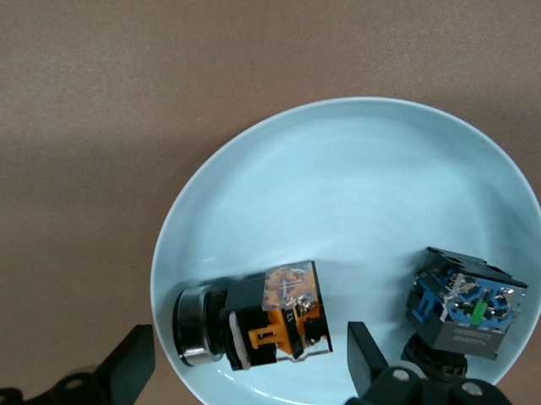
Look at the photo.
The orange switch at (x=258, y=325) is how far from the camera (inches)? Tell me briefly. The distance between the lens and the orange switch at (x=258, y=325) is 5.4 inches.
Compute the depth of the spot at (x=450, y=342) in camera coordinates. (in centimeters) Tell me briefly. In camera coordinates, the spot at (x=450, y=342) has a depth of 14.6 centimeters.
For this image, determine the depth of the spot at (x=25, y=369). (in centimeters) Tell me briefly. The range from the camera to the spot at (x=25, y=369) is 18.3 centimeters.
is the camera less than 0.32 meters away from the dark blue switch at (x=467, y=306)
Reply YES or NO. YES
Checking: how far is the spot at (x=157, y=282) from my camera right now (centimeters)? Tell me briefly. The distance between the lens and the spot at (x=157, y=282) is 15.2 centimeters.
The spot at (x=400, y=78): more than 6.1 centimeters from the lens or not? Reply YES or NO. YES
